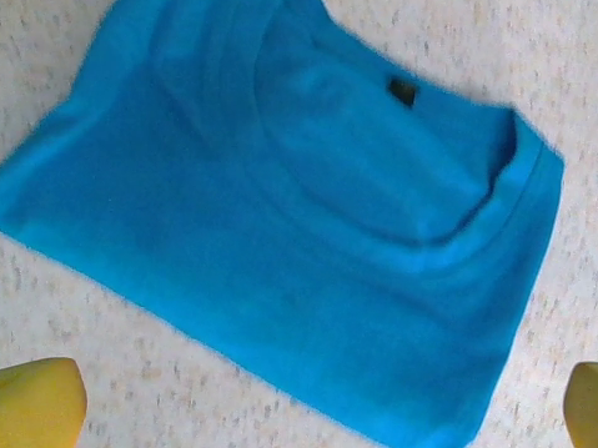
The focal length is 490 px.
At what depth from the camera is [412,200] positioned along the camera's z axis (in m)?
0.230

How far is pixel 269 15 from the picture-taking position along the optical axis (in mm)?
230

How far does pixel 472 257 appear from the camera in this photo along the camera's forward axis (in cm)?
23.5

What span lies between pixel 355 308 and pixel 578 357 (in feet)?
0.515

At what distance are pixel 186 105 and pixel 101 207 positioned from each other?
0.056m

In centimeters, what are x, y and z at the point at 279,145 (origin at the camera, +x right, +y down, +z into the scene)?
(-0.9, -3.5, 21.5)

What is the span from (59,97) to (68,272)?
0.081 meters

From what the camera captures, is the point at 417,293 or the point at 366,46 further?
the point at 366,46

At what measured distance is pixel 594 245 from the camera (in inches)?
11.55

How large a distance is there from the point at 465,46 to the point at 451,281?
6.07 inches

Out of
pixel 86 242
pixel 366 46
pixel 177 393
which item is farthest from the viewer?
pixel 366 46

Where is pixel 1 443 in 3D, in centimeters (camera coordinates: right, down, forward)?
(-4.4, 3.3, 7.4)

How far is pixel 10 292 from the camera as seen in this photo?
0.677 ft

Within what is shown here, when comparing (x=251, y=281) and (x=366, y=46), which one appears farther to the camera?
(x=366, y=46)

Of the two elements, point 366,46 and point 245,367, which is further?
point 366,46

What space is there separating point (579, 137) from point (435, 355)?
0.190m

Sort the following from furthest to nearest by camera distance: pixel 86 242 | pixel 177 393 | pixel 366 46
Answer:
pixel 366 46 → pixel 177 393 → pixel 86 242

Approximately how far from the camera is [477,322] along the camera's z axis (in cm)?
22.7

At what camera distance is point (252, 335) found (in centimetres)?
20.2

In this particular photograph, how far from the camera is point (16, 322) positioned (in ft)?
0.673

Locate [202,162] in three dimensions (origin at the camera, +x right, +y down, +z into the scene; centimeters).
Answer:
(-4.1, -2.6, 20.7)

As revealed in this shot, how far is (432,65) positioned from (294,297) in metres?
0.168

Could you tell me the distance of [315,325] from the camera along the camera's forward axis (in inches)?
8.14
